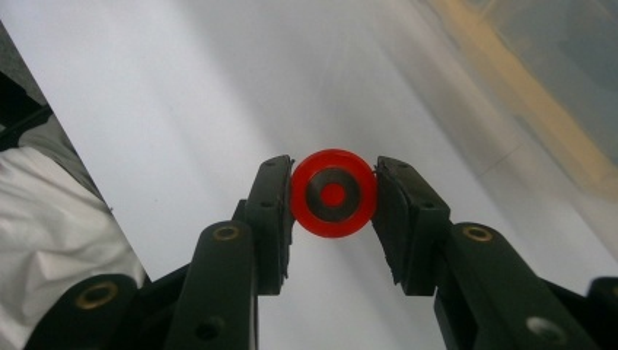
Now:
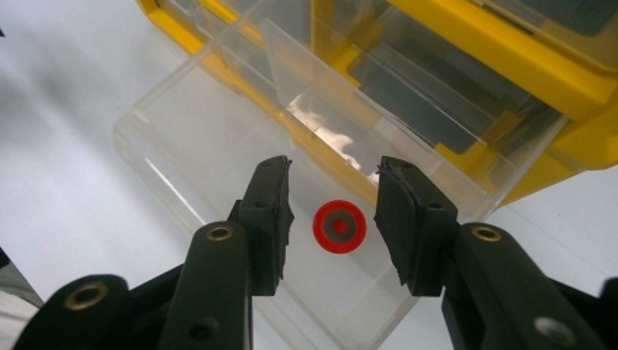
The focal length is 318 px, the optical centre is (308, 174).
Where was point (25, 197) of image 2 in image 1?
[73, 30]
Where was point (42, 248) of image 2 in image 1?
[89, 99]
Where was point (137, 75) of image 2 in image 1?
out of view
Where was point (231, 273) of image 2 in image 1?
on the gripper
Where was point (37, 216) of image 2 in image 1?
[85, 57]
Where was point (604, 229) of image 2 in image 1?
out of view
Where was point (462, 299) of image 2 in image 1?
on the gripper
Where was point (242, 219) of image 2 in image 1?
on the gripper
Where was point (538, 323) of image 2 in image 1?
on the gripper
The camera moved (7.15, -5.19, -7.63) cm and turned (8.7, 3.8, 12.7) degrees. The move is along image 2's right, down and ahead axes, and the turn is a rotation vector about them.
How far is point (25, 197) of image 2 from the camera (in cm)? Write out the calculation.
Same point in image 1: (73, 30)
Lens distortion: small
With the camera's turn undone = (73, 30) rotated by (-8.7, -3.8, -12.7) degrees = (29, 135)
Disparity in y = 135 - 197 = -62 px
Pixels from centre = 135 - 174 = -39 px
Depth = (focal length × move down - pixels from centre × move ahead) / disparity = (318 × (-5.19) - (-39) × (-7.63)) / (-62) = (-1650.42 - 297.57) / (-62) = -1947.99 / (-62) = 31.4 cm
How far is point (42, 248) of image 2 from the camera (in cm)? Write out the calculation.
Same point in image 1: (89, 99)
Lens distortion: small
With the camera's turn undone = (89, 99) rotated by (-8.7, -3.8, -12.7) degrees = (53, 199)
Disparity in y = 199 - 248 = -49 px
Pixels from centre = 199 - 174 = 25 px
Depth = (focal length × move down - pixels from centre × move ahead) / disparity = (318 × (-5.19) - 25 × (-7.63)) / (-49) = (-1650.42 - (-190.75)) / (-49) = -1459.67 / (-49) = 29.8 cm
